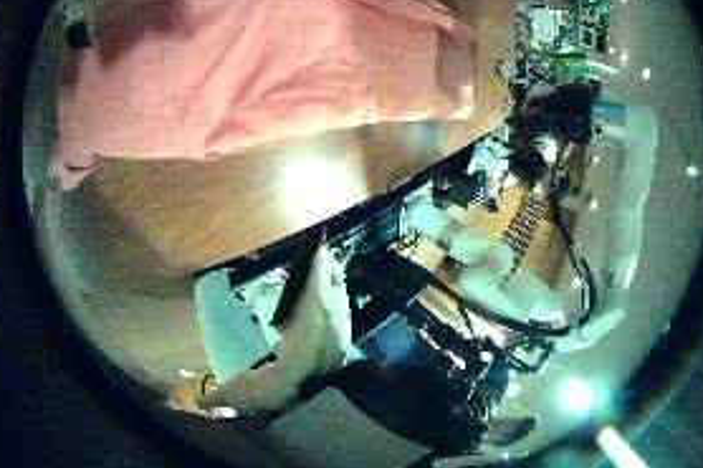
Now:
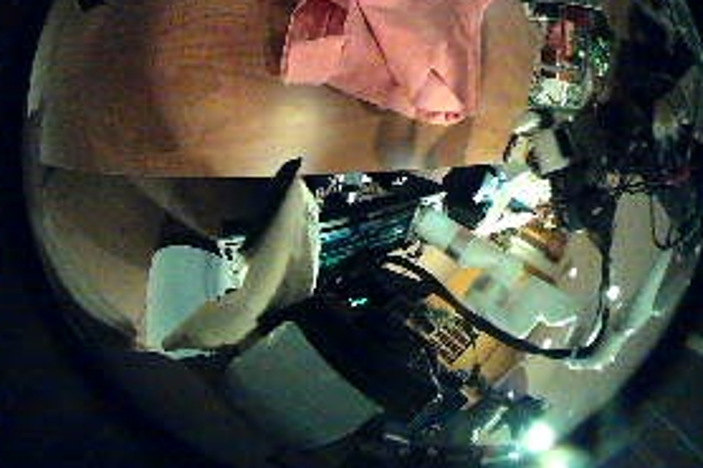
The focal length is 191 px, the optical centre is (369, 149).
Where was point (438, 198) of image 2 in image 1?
[425, 189]
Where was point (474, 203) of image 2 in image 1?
[468, 175]
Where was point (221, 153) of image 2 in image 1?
[194, 255]
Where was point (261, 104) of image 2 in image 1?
[199, 218]
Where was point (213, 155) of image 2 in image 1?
[190, 258]
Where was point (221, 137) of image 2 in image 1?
[187, 248]
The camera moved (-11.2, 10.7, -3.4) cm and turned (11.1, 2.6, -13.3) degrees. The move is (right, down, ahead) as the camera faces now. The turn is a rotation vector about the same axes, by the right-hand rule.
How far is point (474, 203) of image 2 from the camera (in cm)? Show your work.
Same point in image 1: (468, 175)
Lens distortion: too large to triangulate
Depth ≈ 86.1 cm
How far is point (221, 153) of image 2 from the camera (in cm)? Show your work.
Same point in image 1: (194, 255)
Lens distortion: too large to triangulate
Depth ≈ 16.6 cm
